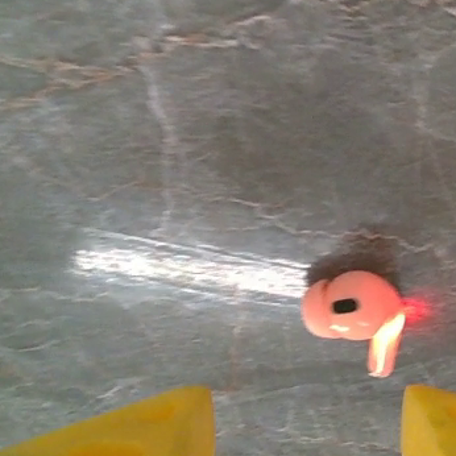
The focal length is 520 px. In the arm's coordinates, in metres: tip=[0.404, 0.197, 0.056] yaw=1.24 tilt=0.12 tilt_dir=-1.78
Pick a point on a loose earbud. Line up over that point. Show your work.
Loose earbud: at (349, 306)
Going straight down, the gripper lands at: (321, 319)
Gap right in the picture ≈ 0.006 m
Gap up in the picture ≈ 0.004 m
Picture right, in the arm's axes = (cos(yaw), sin(yaw)) = (cos(1.24), sin(1.24)) = (0.325, 0.946)
Picture up, in the arm's axes = (-sin(yaw), cos(yaw)) = (-0.946, 0.325)
Move = gap right × picture right + gap up × picture up = 0.006 × (0.325, 0.946) + 0.004 × (-0.946, 0.325) = (-0.002, 0.007) m
Goal = tip + move = (0.404, 0.197) + (-0.002, 0.007) = (0.402, 0.204) m
Distance to move = √((-0.002)² + 0.007²) = 0.007 m
Lined up before moving (within 0.02 m)? 0.007 < 0.02, so yes
